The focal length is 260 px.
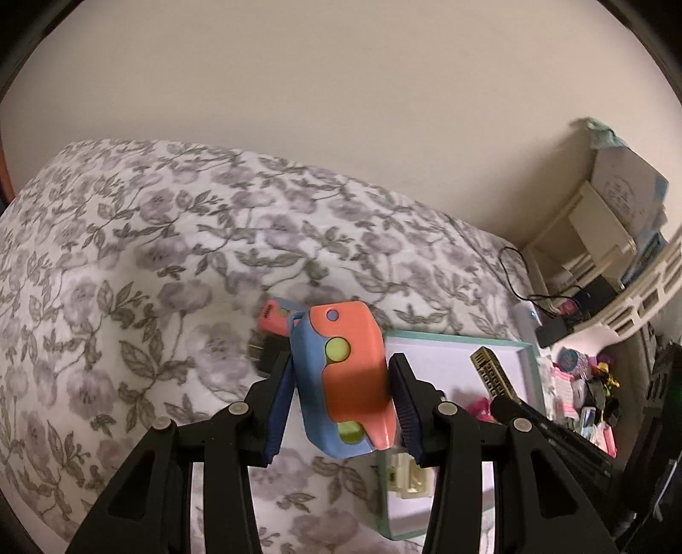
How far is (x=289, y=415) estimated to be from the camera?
236 millimetres

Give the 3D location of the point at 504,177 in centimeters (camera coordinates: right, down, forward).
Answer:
(37.2, -26.3, 46.8)

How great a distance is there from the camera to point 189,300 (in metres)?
0.26

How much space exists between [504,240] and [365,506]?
2.105 ft

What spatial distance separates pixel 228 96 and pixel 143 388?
19.53 inches

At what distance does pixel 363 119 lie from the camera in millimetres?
404

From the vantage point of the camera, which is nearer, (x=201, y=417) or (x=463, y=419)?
(x=463, y=419)

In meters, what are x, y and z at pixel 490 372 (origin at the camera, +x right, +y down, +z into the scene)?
(0.119, 0.063, 0.176)

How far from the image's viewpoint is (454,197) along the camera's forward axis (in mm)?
525

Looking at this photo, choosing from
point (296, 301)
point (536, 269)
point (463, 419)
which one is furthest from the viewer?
point (536, 269)

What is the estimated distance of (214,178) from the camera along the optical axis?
1.231 feet

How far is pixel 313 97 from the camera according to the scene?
0.37m

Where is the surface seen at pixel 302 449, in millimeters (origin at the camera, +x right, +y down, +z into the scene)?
(-36, 152, 220)

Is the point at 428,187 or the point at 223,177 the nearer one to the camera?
the point at 223,177

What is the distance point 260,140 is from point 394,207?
0.965ft

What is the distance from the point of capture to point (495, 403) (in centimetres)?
15.5

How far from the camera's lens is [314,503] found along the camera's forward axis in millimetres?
192

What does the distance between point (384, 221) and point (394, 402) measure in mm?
374

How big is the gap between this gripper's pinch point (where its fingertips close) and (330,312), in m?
0.03

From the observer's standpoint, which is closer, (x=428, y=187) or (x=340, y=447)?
(x=340, y=447)

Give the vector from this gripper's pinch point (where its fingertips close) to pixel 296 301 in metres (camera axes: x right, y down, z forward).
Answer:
(-0.050, -0.026, 0.174)

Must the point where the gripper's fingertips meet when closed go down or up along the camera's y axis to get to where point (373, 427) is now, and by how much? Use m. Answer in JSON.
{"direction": "down", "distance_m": 0.023}

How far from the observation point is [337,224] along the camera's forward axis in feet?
1.29

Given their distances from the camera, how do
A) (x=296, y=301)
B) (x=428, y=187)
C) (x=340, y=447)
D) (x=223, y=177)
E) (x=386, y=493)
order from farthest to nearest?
(x=428, y=187) → (x=223, y=177) → (x=296, y=301) → (x=386, y=493) → (x=340, y=447)

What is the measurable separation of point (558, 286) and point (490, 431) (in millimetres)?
886

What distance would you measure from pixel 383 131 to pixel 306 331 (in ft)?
1.50

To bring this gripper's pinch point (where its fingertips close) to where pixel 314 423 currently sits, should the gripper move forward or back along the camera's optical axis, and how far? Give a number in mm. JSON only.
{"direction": "back", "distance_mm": 27}
